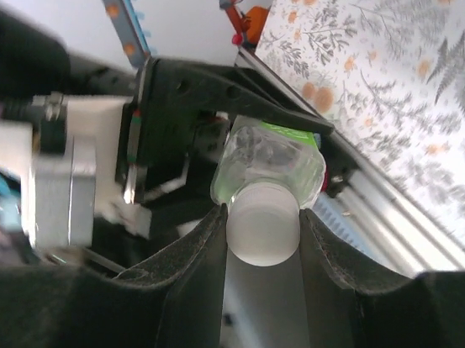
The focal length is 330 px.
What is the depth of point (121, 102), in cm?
17.4
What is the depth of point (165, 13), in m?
0.609
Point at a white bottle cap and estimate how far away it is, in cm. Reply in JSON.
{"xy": [262, 230], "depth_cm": 13.7}
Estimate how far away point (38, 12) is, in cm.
51.6
